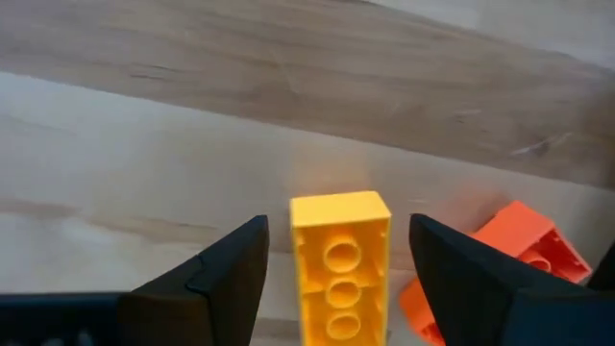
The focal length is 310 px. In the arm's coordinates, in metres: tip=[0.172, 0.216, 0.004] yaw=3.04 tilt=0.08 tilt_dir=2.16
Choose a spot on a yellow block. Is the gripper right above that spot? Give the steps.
Yellow block: at (341, 259)
Spot straight below the gripper: (342, 226)
Error right in the image ≈ -0.001 m
Error up in the image ≈ -0.007 m
Image right, in the arm's axes = (cos(yaw), sin(yaw)) = (cos(3.04), sin(3.04)) = (-0.995, 0.101)
Image up, in the arm's axes = (-sin(yaw), cos(yaw)) = (-0.101, -0.995)
Move = error right × image right + error up × image up = -0.001 × (-0.995, 0.101) + (-0.007) × (-0.101, -0.995) = (0.002, 0.007) m
Goal = tip + move = (0.172, 0.216) + (0.002, 0.007) = (0.174, 0.223) m
Distance to move = √(0.002² + 0.007²) = 0.007 m
Lined up (within 0.02 m)? 0.007 < 0.02, so yes
